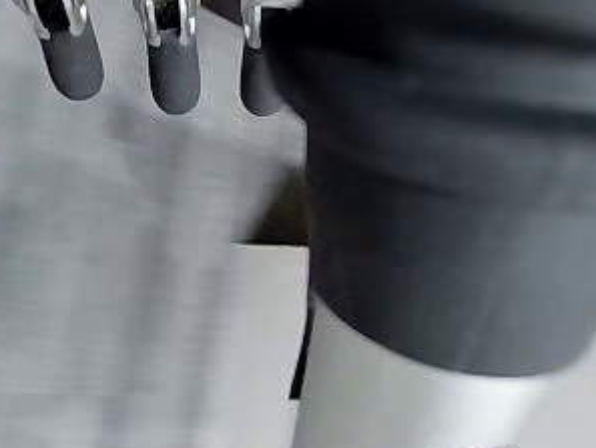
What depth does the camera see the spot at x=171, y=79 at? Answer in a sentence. From where the picture was taken, the spot at x=171, y=79 is about 200mm away.
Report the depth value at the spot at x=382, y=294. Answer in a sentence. In camera coordinates, the spot at x=382, y=294 has a depth of 82mm.
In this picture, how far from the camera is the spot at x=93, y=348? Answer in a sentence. Along the camera's viewing axis, the spot at x=93, y=348 is 643mm out.
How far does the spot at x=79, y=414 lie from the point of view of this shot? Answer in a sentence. From where the picture was taken, the spot at x=79, y=414 is about 629mm away.
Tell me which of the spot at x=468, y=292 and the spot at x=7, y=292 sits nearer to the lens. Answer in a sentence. From the camera's viewpoint, the closer of the spot at x=468, y=292 and the spot at x=7, y=292 is the spot at x=468, y=292.
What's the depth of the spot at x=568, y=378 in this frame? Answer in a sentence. The camera sees the spot at x=568, y=378 at a depth of 443mm.
